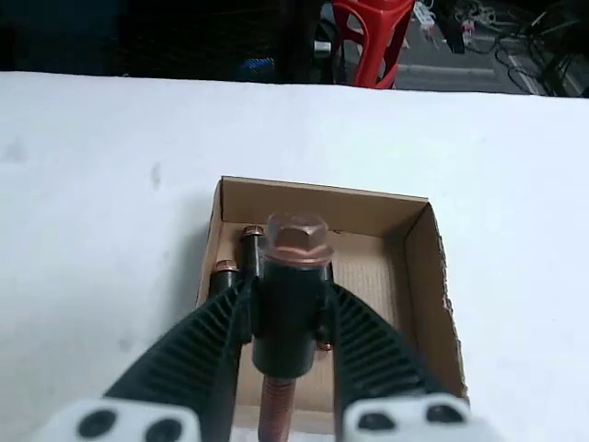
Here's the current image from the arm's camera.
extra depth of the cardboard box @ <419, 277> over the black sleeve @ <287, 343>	16.8 cm
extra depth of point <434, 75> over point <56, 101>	110.8 cm
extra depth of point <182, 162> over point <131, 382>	26.4 cm
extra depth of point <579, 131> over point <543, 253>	8.7 cm
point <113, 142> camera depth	35.2 cm
